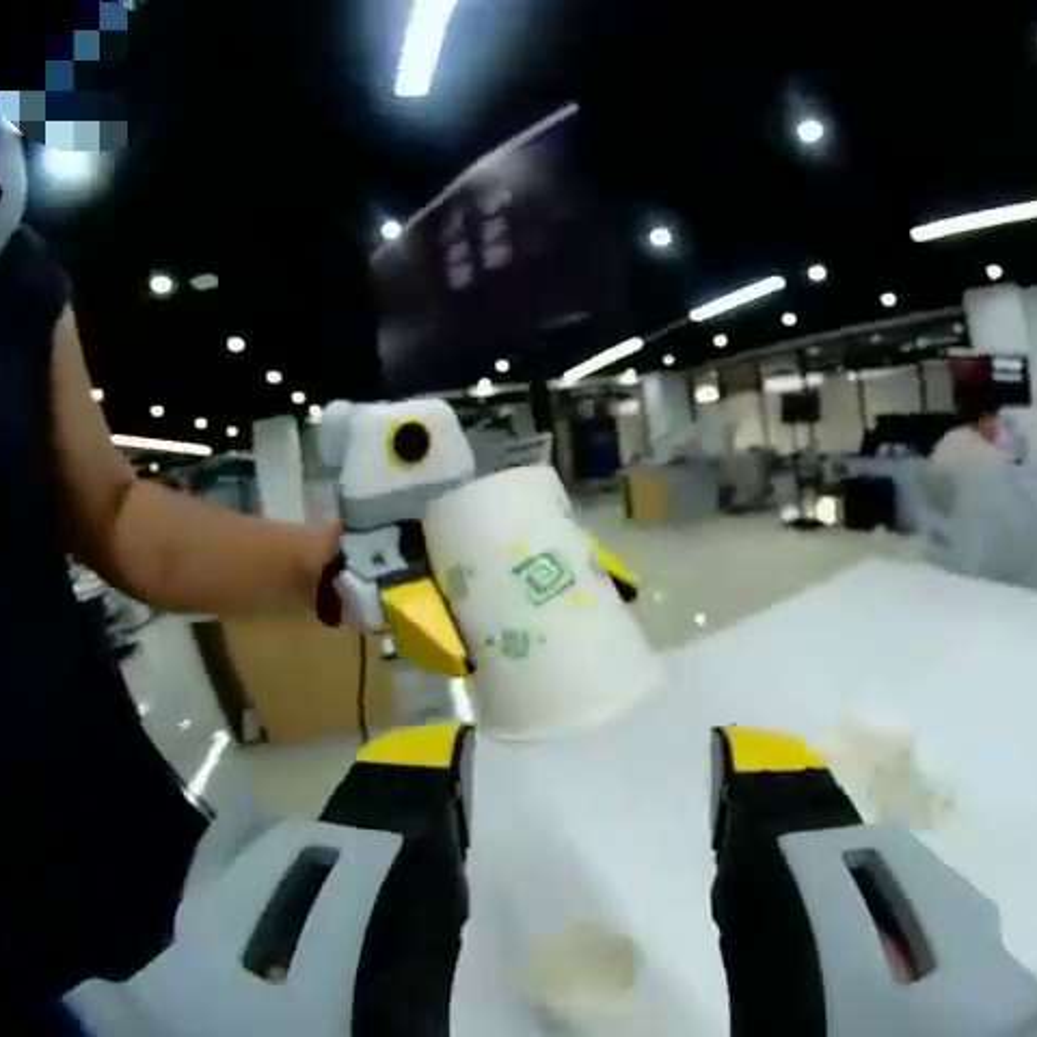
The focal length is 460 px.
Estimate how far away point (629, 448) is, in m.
6.316
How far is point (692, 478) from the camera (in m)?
5.631
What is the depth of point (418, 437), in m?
0.226
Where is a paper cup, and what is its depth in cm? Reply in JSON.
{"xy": [560, 657], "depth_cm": 13.3}
